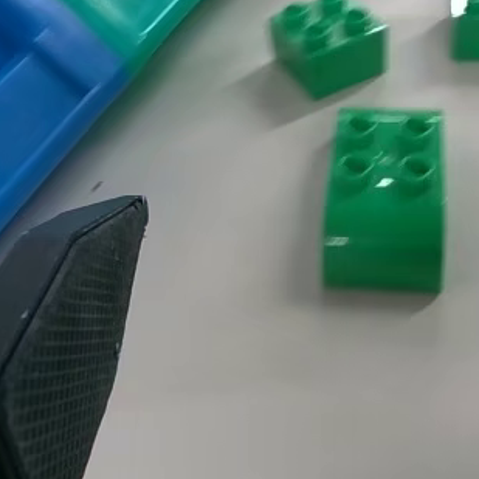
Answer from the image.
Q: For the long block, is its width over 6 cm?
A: No.
